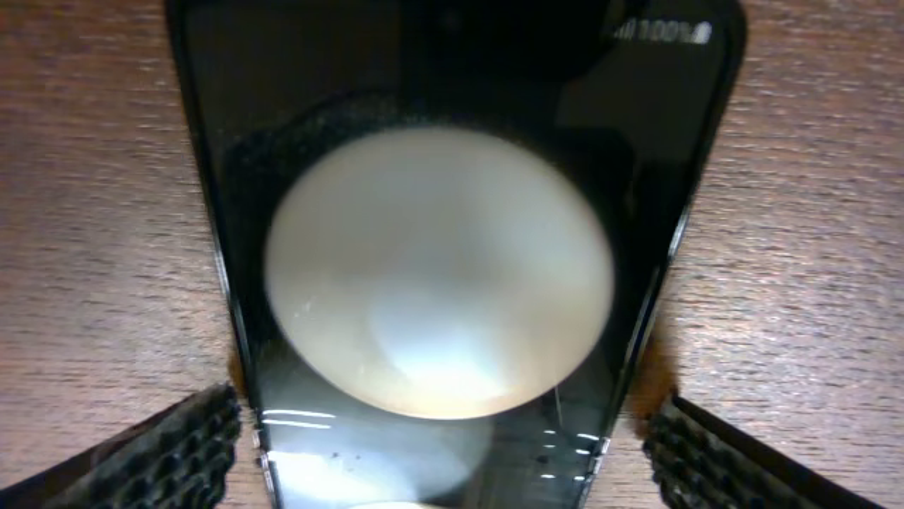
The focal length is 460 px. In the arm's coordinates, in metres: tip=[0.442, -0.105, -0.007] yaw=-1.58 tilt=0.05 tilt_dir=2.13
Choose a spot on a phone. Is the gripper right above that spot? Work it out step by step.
Phone: at (595, 79)
Spot straight below the gripper: (447, 417)
Gap right in the image ≈ 0.020 m
Gap up in the image ≈ 0.066 m
Image right, in the arm's axes = (cos(yaw), sin(yaw)) = (cos(-1.58), sin(-1.58)) = (-0.009, -1.000)
Image up, in the arm's axes = (-sin(yaw), cos(yaw)) = (1.000, -0.009)
Move = gap right * image right + gap up * image up = 0.020 * (-0.009, -1.000) + 0.066 * (1.000, -0.009) = (0.066, -0.021) m
New position = tip + move = (0.442, -0.105) + (0.066, -0.021) = (0.508, -0.126) m
Distance to move = sqrt(0.066^2 + (-0.021)^2) = 0.069 m
Lined up (within 0.02 m)? 0.069 >= 0.02, so no
